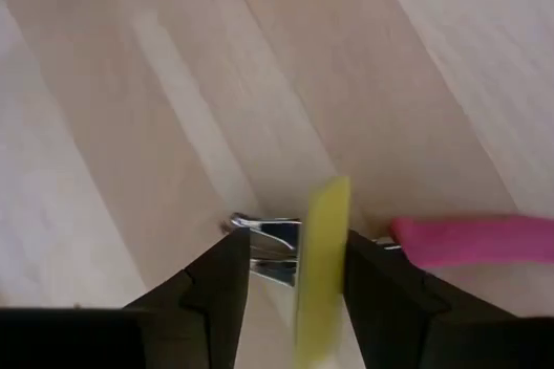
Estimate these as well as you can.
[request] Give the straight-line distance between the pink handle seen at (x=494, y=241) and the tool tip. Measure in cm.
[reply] about 6.9 centimetres
